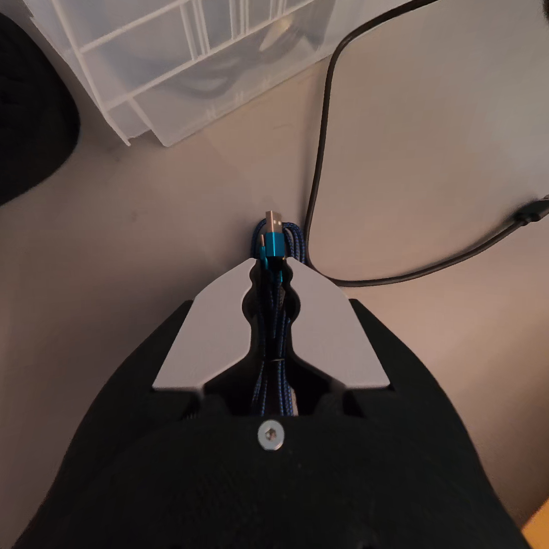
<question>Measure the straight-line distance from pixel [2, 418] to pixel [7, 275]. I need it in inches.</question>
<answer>Around 3.5 inches</answer>
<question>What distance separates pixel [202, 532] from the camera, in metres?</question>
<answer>Around 0.038 metres</answer>
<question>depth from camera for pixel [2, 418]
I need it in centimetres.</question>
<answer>Around 14.2 centimetres</answer>
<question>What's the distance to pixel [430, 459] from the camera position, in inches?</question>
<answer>Around 1.9 inches</answer>
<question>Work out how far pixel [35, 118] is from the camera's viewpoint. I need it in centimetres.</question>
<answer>Around 14.4 centimetres</answer>
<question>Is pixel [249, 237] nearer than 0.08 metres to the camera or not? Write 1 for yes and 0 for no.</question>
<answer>0</answer>
